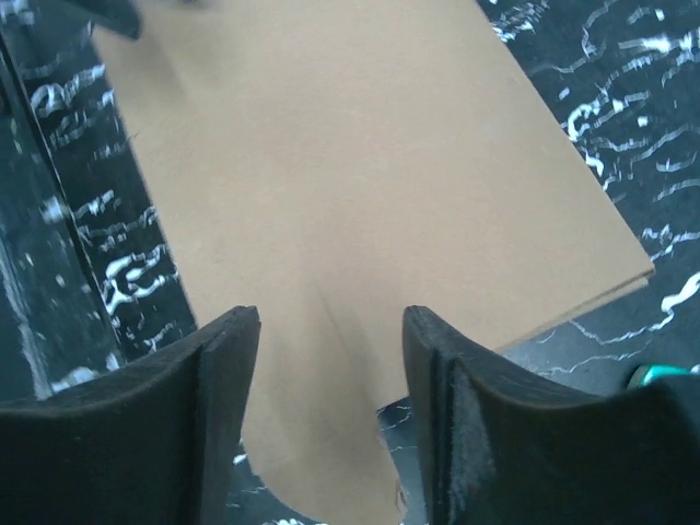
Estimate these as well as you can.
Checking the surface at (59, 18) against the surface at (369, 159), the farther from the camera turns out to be the surface at (59, 18).
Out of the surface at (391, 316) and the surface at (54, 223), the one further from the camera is the surface at (54, 223).
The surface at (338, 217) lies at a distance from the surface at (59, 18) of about 430 mm.
